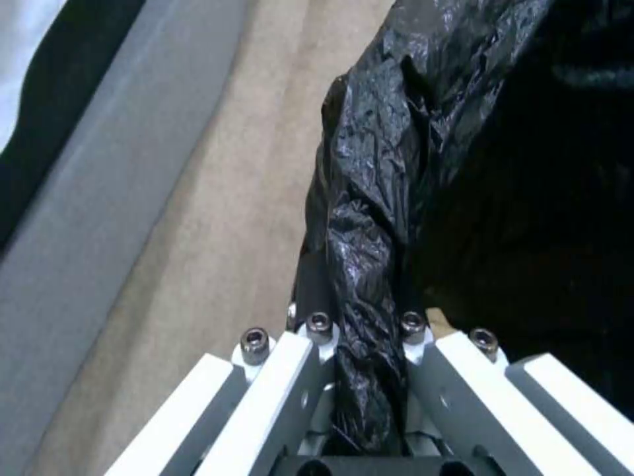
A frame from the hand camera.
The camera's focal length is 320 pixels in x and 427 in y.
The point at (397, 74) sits 11.8 cm from the camera.
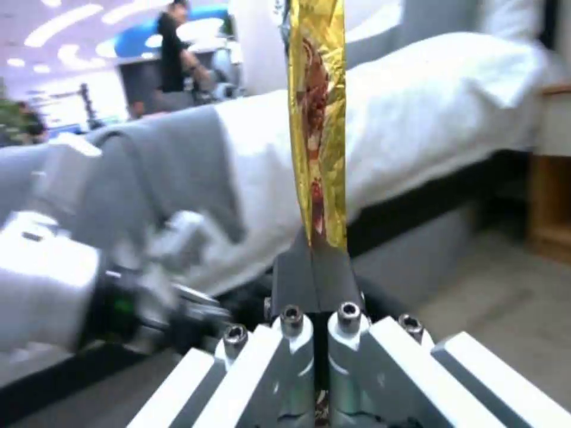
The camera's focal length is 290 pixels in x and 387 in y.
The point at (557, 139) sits 89.2 cm from the camera.
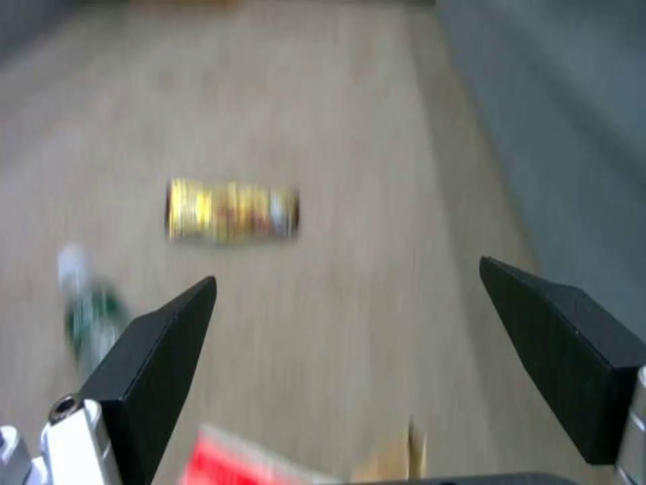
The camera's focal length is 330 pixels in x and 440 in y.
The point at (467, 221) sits 54.8 cm from the camera.
